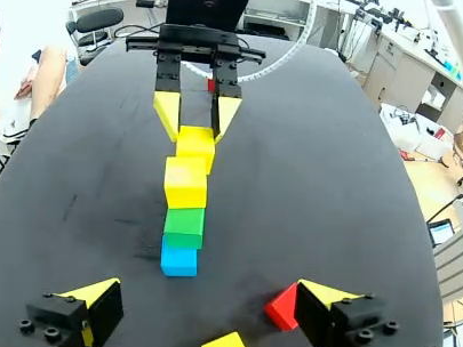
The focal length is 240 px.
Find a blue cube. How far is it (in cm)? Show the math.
Position in the image: (177, 259)
Opposite edges: (161, 257), (197, 257)
Size in pixels = 197 − 161 = 36 px
Actual size ≈ 3.1 cm
Distance from the camera = focal length × actual size / size in pixels = 240 × 3.1 / 36 = 20.7 cm
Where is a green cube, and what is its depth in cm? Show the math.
Position in the image: (185, 222)
Opposite edges: (165, 225), (203, 229)
Size in pixels = √((203 − 165)² + (229 − 225)²) = 38 px
Actual size ≈ 3.0 cm
Distance from the camera = focal length × actual size / size in pixels = 240 × 3.0 / 38 = 18.9 cm
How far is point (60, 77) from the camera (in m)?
0.805
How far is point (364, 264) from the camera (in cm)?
22.6
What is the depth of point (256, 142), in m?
0.329
